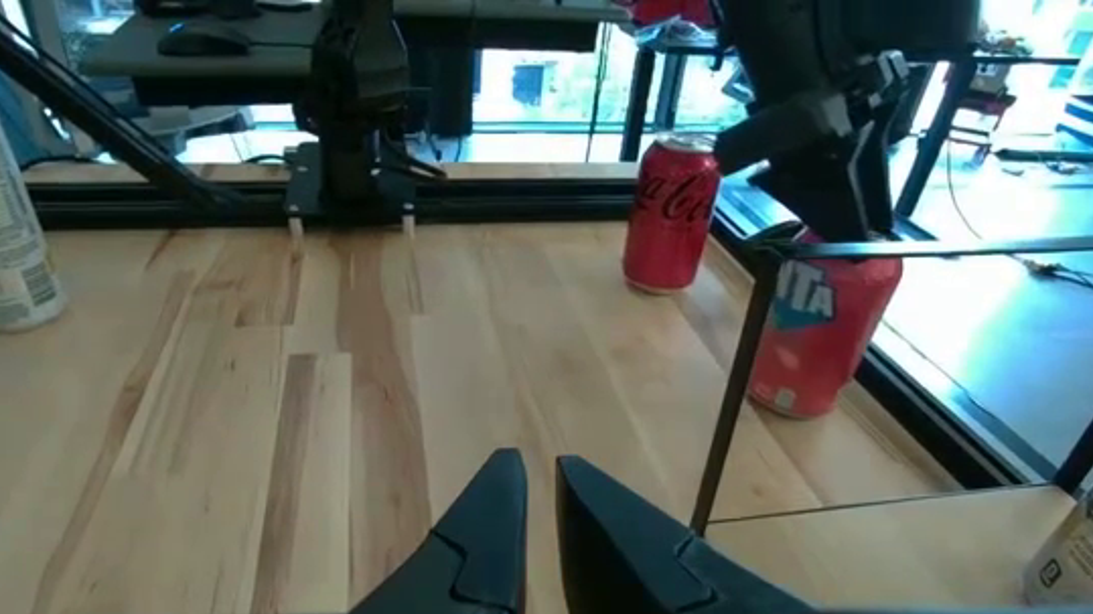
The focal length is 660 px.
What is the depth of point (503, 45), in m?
1.013
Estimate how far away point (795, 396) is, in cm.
40.6
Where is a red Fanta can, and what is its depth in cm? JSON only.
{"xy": [834, 292], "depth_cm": 36.6}
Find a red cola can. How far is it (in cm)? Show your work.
Pixel: (676, 191)
Opposite edges: (657, 293), (687, 133)
Apparent size = √((687 - 657)² + (293 - 133)²) = 163 px
True size ≈ 13.0 cm
Distance from the camera = focal length × true size / apparent size = 660 × 13.0 / 163 = 52.6 cm
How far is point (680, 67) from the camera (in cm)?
341.3
